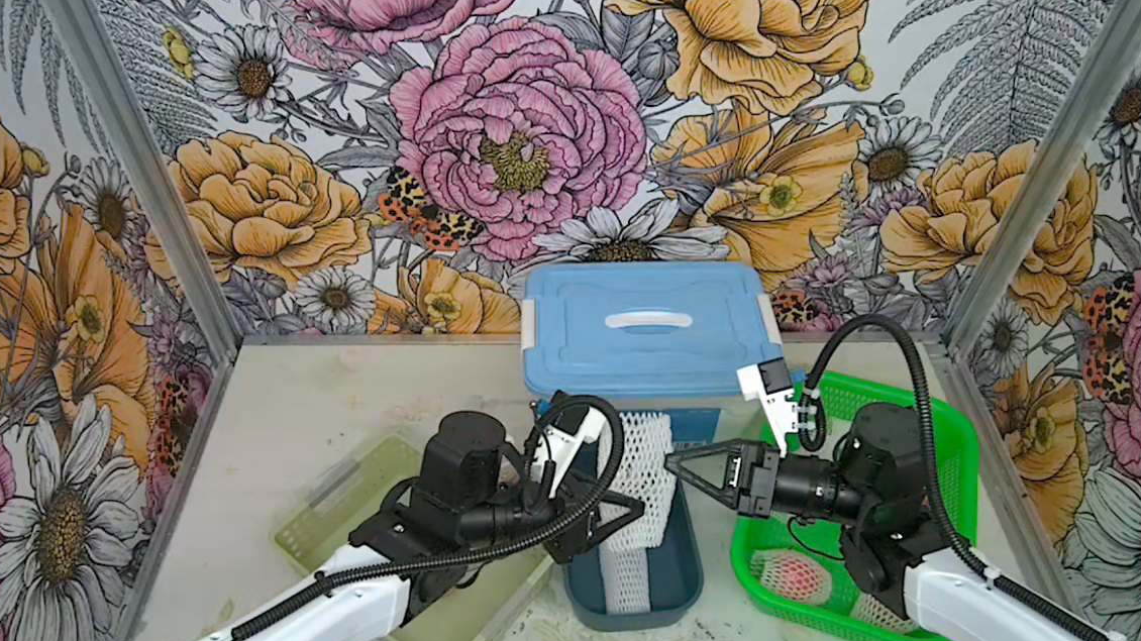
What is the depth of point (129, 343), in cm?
100.6
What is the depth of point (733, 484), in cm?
71.2
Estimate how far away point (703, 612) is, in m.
0.933
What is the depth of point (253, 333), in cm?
127.1
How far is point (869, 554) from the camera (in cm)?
65.2
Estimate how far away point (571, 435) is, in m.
0.693
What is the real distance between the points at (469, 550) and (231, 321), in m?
0.805
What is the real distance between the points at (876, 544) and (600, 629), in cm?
38.7
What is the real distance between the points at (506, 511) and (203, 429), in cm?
71.9
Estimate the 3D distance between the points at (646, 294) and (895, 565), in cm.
53.6
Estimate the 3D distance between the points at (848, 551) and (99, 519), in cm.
85.7
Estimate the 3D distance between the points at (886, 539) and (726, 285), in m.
0.501
